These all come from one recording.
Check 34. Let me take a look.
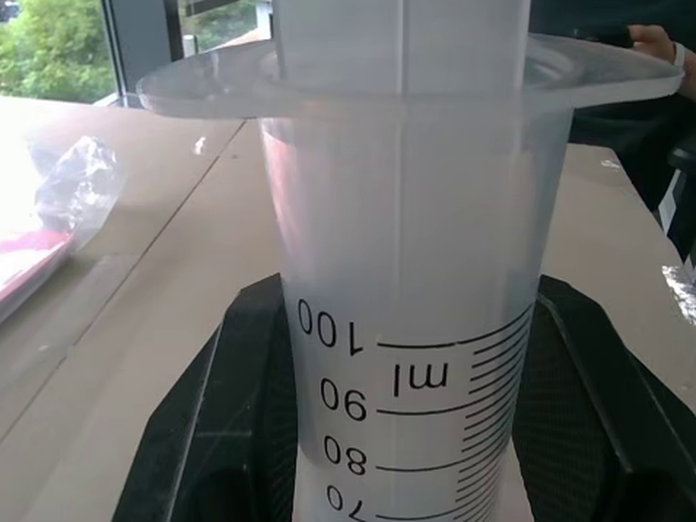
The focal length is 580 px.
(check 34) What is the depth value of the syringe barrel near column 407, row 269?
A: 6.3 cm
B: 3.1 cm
A
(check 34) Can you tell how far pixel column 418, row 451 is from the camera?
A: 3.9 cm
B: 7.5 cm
B
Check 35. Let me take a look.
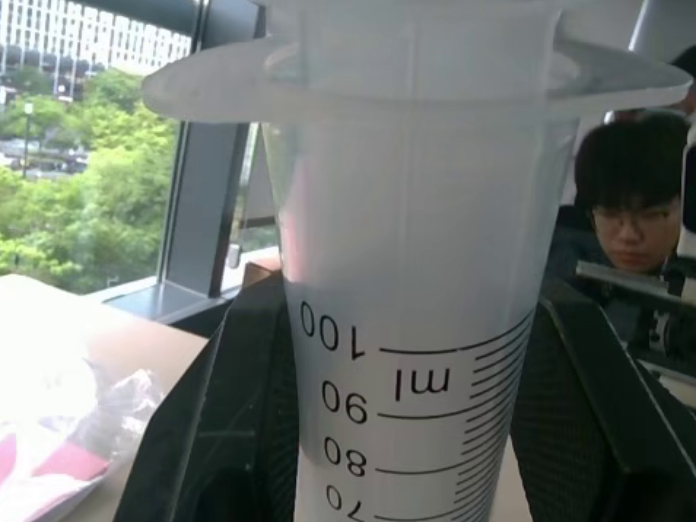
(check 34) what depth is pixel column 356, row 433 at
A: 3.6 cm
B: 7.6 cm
B
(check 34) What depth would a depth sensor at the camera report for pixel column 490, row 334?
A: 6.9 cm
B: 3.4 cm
A
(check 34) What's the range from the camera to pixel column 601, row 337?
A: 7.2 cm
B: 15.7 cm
A
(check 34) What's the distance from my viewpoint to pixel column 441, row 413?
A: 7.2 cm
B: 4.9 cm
A
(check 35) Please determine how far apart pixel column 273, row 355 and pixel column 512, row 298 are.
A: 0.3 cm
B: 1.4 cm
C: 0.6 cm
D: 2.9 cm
D
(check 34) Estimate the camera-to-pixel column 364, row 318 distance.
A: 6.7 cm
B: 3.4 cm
A
